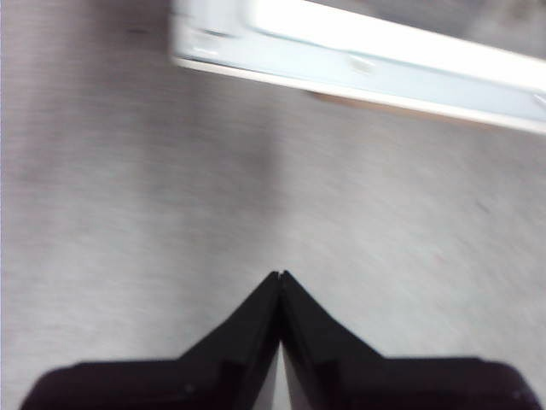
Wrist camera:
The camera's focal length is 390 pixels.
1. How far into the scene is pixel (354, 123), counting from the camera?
24 centimeters
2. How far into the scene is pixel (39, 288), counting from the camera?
18 centimeters
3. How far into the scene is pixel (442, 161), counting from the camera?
26 centimeters
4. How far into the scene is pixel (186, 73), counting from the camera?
21 centimeters
